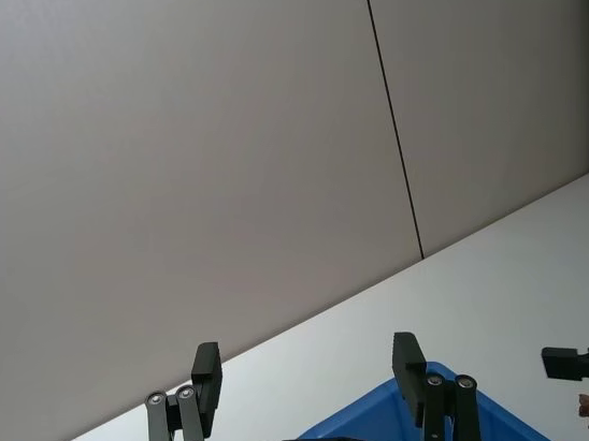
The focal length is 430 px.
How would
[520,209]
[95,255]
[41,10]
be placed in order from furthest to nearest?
[520,209]
[95,255]
[41,10]

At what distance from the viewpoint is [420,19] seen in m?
0.618

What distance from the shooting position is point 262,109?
0.546 meters

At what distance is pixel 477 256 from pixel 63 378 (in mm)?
592

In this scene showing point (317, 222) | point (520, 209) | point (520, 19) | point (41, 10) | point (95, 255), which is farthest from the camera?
point (520, 209)

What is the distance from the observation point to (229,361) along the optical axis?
572 millimetres

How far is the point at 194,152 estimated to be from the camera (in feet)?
1.704

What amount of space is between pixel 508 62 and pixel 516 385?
0.529 metres

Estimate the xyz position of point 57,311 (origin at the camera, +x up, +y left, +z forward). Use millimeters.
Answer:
(-107, 277, 488)

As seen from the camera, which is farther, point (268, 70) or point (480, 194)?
point (480, 194)

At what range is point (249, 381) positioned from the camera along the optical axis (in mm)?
528

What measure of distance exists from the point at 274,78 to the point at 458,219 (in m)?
0.399

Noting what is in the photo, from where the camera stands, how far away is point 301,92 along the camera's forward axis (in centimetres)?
56.4

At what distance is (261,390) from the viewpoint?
1.671 feet

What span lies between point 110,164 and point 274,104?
218mm

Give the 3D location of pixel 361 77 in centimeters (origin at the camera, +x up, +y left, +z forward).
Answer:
(20.3, -9.5, 59.6)

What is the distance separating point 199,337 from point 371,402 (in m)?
0.285

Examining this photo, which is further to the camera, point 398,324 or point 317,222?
point 317,222

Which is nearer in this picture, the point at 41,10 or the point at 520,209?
the point at 41,10

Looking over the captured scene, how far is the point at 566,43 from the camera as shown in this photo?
0.748 m

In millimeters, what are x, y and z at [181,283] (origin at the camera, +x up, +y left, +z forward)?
(-81, 146, 544)

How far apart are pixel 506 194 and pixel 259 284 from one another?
1.580 ft

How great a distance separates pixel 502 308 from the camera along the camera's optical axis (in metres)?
0.532
